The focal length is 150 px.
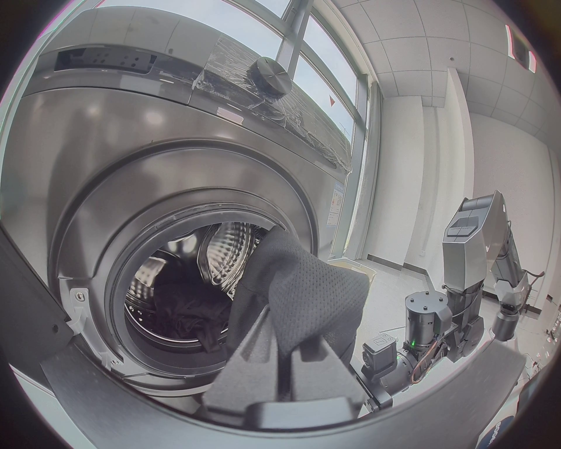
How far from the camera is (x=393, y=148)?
182.0 cm

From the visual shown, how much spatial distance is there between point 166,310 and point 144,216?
355 millimetres

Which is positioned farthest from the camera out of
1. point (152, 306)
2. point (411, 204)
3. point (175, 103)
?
point (411, 204)

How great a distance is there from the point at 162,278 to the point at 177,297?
106 mm

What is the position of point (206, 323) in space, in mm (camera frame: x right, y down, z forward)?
(-181, 242, 307)

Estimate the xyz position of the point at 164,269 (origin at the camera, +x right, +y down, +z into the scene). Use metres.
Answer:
(-0.353, 0.138, 0.385)

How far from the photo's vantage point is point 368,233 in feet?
7.170

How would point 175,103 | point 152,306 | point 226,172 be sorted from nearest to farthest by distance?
point 175,103 → point 226,172 → point 152,306

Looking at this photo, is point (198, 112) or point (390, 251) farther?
point (390, 251)

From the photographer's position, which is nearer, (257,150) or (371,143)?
(257,150)

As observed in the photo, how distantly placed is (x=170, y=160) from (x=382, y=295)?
64.51 inches

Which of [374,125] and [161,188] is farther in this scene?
[374,125]

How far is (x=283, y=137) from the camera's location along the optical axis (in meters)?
0.190

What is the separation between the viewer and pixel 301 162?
23.1 centimetres

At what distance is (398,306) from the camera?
983mm

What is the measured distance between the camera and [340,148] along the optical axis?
0.304 m

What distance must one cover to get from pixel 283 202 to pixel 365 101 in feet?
8.821

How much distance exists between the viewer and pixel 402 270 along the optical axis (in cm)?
187.5

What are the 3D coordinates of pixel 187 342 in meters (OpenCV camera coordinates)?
(-0.194, 0.247, 0.235)

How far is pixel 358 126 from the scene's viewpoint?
1.761 m

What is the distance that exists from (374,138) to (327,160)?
2347mm

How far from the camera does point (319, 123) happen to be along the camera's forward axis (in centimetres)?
23.9

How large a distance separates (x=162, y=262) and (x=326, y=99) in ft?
6.071
